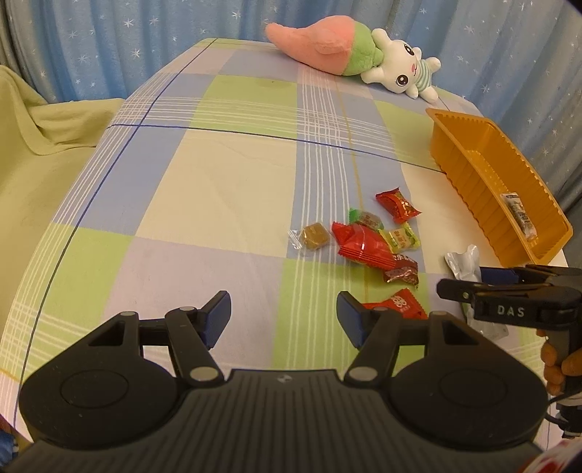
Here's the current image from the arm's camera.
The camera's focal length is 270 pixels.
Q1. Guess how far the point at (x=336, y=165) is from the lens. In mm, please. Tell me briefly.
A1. In camera coordinates, the point at (x=336, y=165) has a depth of 323 mm.

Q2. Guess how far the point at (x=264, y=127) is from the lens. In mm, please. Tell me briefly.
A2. In camera coordinates, the point at (x=264, y=127) has a depth of 348 mm.

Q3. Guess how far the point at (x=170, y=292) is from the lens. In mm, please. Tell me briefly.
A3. In camera coordinates, the point at (x=170, y=292) has a depth of 209 mm.

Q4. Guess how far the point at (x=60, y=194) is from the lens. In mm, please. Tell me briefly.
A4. In camera coordinates, the point at (x=60, y=194) has a depth of 630 mm.

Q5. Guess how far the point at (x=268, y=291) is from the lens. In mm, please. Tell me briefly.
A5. In camera coordinates, the point at (x=268, y=291) has a depth of 223 mm.

